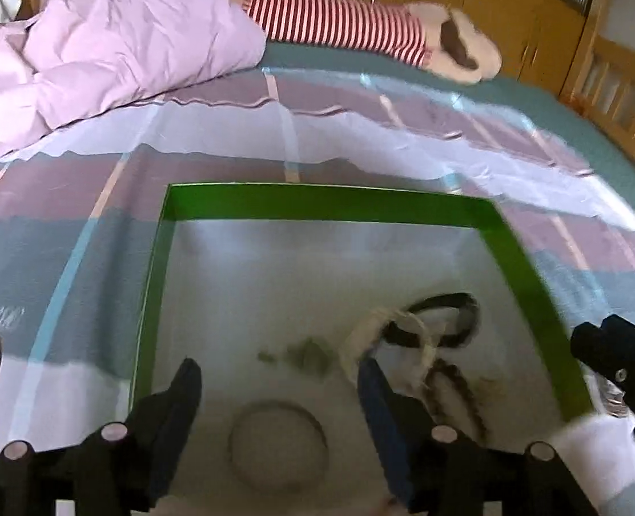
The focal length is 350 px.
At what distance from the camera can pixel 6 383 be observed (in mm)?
165

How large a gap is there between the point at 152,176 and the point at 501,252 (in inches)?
13.73

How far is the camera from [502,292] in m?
0.271

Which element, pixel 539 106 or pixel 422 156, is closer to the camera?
pixel 422 156

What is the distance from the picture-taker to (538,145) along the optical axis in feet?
2.063

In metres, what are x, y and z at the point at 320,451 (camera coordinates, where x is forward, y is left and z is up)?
(0.191, -0.004, -0.117)

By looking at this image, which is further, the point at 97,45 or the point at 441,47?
the point at 441,47

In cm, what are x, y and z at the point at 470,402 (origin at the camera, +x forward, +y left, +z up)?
(22.6, -11.6, -10.4)

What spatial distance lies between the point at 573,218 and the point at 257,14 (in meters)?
0.832

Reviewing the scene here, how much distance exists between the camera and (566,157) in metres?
0.627

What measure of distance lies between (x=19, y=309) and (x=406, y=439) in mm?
293

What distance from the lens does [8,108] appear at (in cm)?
30.1

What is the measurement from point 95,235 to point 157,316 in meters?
0.148

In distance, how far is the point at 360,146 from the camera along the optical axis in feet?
1.446

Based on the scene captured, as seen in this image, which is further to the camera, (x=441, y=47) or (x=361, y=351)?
(x=441, y=47)

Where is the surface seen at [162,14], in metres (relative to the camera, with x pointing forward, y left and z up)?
(0.441, 0.243, 0.415)

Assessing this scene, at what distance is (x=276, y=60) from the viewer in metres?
0.671

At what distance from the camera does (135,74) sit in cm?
41.6

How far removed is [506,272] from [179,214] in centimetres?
26.7

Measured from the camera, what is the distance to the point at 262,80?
565mm

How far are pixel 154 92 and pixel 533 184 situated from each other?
2.029 feet

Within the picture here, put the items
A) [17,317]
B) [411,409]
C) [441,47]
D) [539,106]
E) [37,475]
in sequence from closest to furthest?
[37,475], [411,409], [17,317], [441,47], [539,106]

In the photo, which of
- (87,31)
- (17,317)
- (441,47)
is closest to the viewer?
(17,317)
